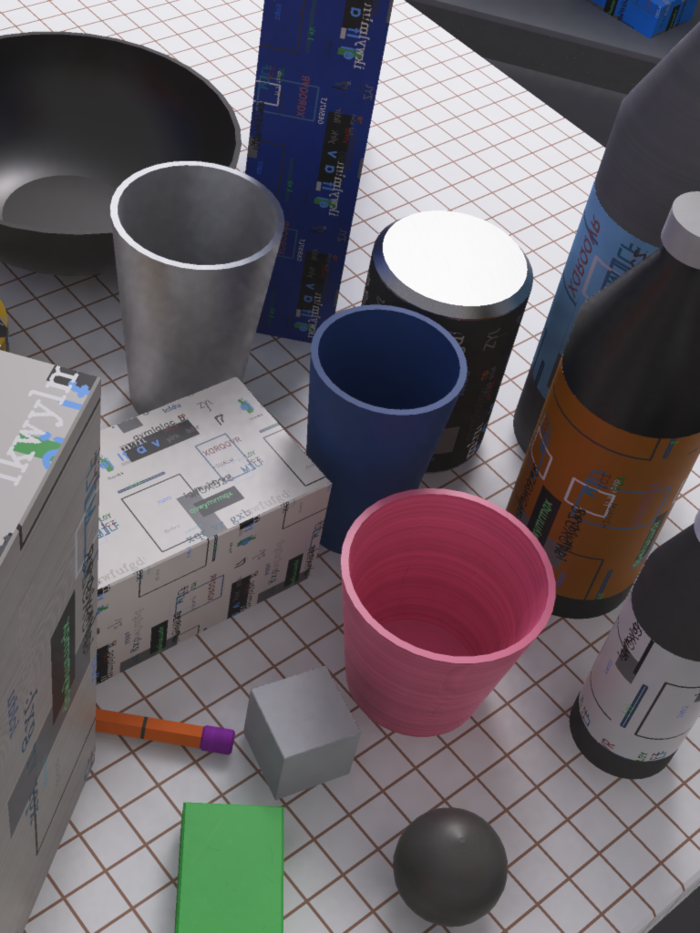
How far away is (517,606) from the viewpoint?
21.76 inches

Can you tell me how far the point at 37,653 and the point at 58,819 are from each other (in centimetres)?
12.6

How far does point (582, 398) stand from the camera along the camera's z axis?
0.530m

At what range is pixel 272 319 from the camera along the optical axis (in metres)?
0.702

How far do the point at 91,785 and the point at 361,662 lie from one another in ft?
0.380

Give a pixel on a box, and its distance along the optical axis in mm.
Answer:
(199,520), 535 mm

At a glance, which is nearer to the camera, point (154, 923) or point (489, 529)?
point (154, 923)

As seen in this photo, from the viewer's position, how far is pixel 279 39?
58.4 centimetres

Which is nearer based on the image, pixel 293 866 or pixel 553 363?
pixel 293 866

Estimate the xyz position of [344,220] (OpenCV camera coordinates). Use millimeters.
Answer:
(-2, -120, 650)

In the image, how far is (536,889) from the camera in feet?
1.714

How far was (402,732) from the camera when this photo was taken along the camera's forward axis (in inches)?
21.97

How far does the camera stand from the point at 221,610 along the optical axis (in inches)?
22.68

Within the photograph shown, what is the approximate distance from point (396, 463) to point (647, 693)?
5.45 inches

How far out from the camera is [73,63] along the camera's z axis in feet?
2.526

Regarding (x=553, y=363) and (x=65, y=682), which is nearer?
(x=65, y=682)

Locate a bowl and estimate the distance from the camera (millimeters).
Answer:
[92,140], 780 millimeters

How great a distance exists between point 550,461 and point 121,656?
19.6 cm

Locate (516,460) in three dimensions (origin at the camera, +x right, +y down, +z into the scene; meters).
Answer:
(0.084, -0.003, 0.677)
